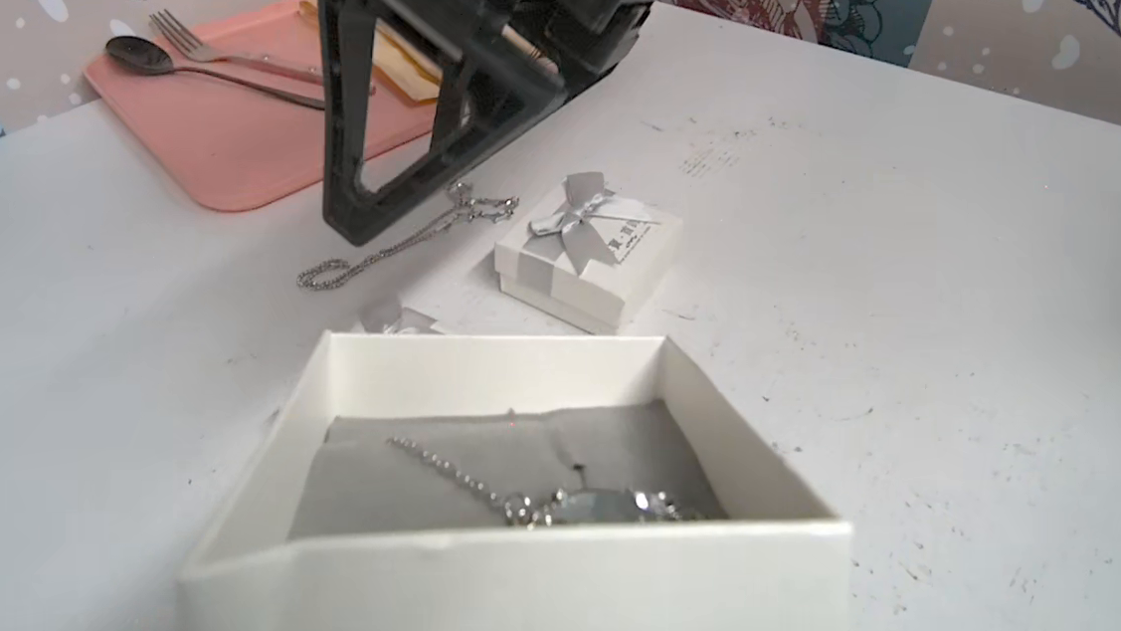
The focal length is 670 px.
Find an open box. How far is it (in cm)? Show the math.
Pixel: (499, 592)
Endpoints: (179, 607), (850, 546)
Size in the image = sqrt((850 - 179)**2 + (607 - 546)**2) = 674 px
Real size ~ 6.9 cm
Distance from the camera = focal length * real size / size in the image = 670 * 6.9 / 674 = 6.9 cm
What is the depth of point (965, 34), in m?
0.61
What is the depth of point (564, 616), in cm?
7.0
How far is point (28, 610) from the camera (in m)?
0.24
